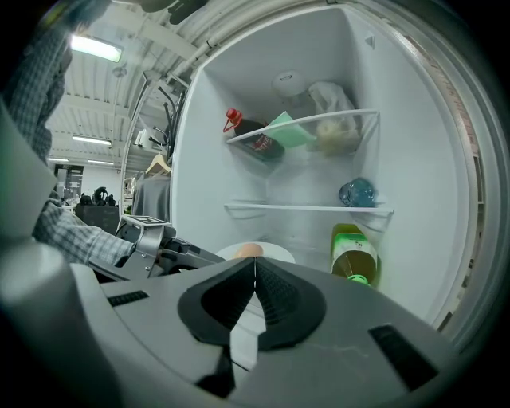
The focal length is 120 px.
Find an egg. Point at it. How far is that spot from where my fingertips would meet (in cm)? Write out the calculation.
Where the fingertips would meet: at (248, 258), depth ≈ 10.7 cm
Egg: at (249, 249), depth ≈ 19.9 cm
Ahead = object depth - fingertip depth = 19.9 - 10.7 = 9.2 cm
Right of the fingertips ≈ -0.5 cm
Down from the fingertips ≈ 3.0 cm
Distance = sqrt(ahead^2 + right^2 + down^2) = sqrt(9.2^2 + (-0.5)^2 + 3.0^2) = 9.7 cm
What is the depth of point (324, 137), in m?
0.32
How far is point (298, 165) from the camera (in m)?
0.52
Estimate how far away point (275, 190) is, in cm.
57.4
